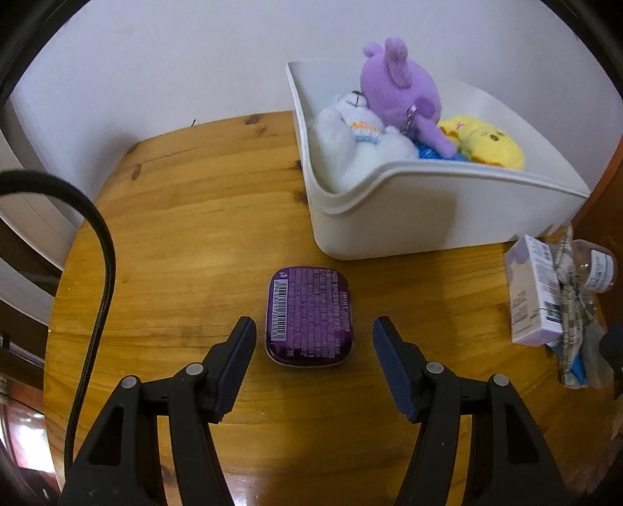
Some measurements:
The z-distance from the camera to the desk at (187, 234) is 0.176 m.
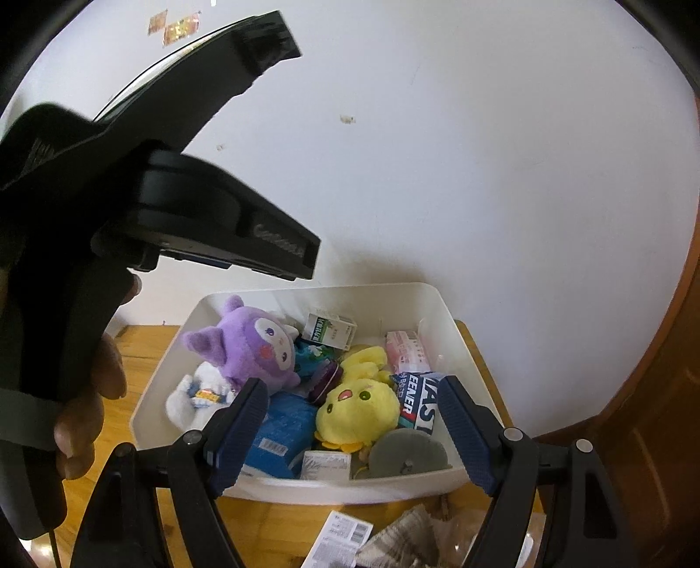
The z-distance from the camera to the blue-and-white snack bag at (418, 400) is 0.244 m.
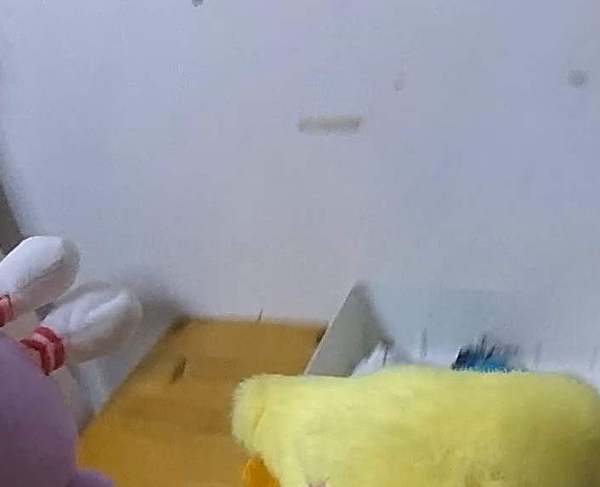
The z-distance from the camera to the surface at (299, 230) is 0.573 m.
